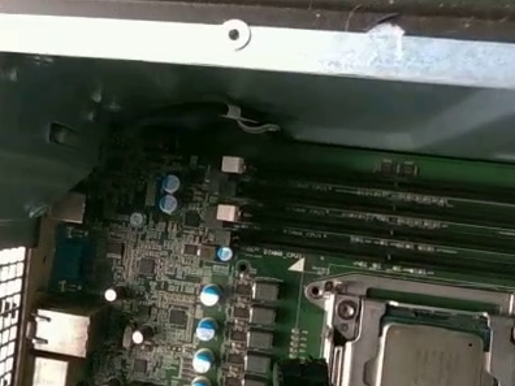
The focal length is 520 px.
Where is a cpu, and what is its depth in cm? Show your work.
Location: (429, 372)
Opposite edges: (374, 374), (489, 384)
Span in the image = √((489 - 374)² + (384 - 374)²) = 115 px
Real span ≈ 4.4 cm
Distance = focal length × real span / span in the image = 520 × 4.4 / 115 = 19.9 cm
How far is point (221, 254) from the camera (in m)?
0.219
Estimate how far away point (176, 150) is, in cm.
23.3
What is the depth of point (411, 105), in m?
0.158
